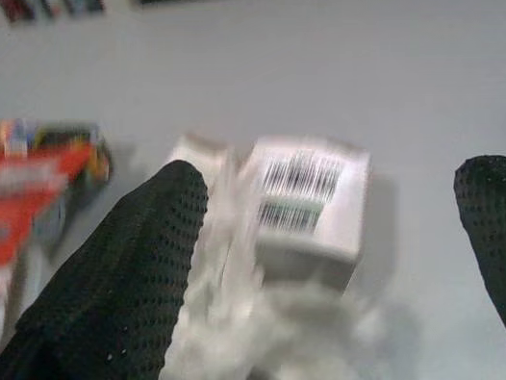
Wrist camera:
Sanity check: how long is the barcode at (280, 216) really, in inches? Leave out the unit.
0.9
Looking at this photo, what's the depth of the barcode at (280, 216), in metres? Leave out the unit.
0.157
